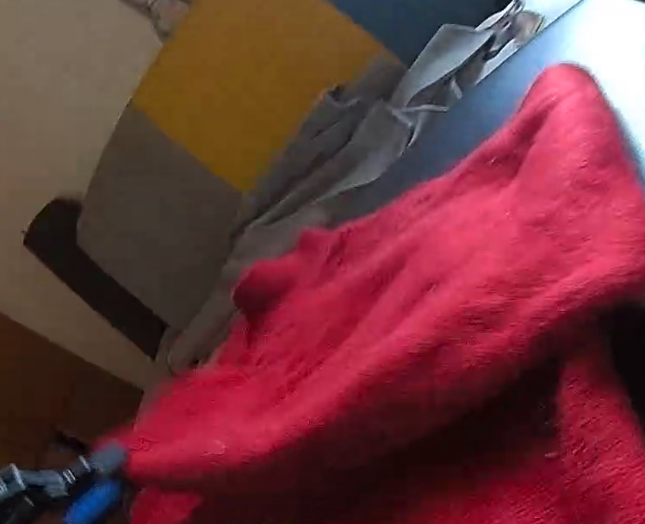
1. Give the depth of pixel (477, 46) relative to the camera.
660 mm
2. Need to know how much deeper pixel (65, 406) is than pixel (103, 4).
346 mm
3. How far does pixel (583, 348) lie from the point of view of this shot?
136 mm
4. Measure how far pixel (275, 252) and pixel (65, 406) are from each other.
996 mm
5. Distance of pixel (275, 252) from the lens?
826 mm
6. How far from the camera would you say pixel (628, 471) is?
104 mm
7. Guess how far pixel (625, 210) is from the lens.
147 mm
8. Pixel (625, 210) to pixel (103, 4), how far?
1259 mm
